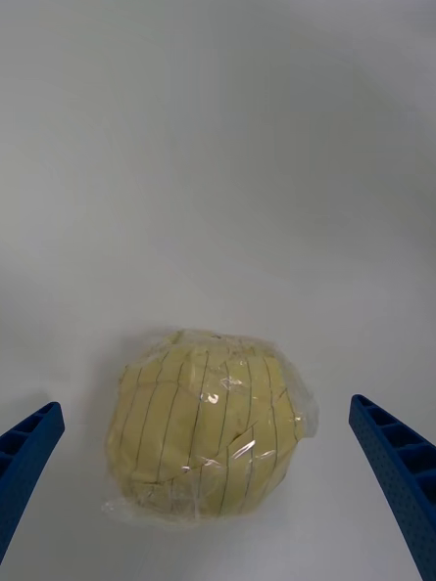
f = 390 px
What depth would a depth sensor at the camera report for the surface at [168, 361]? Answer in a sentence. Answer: The camera sees the surface at [168, 361] at a depth of 0.123 m.
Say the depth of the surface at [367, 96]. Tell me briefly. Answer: The surface at [367, 96] is at a depth of 0.258 m.
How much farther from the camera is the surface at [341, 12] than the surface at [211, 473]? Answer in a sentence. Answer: The depth of the surface at [341, 12] exceeds that of the surface at [211, 473] by 0.163 m.
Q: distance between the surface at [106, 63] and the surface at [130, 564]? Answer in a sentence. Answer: Between the surface at [106, 63] and the surface at [130, 564], the distance is 0.242 m.
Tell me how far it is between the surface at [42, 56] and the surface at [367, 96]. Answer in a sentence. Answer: The estimated distance from the surface at [367, 96] to the surface at [42, 56] is 0.199 m.
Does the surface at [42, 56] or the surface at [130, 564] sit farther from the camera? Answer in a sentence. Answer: Of the two, the surface at [42, 56] and the surface at [130, 564], the farther is the surface at [42, 56].
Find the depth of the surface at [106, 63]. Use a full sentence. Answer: The distance between the camera and the surface at [106, 63] comes out to 0.209 m.
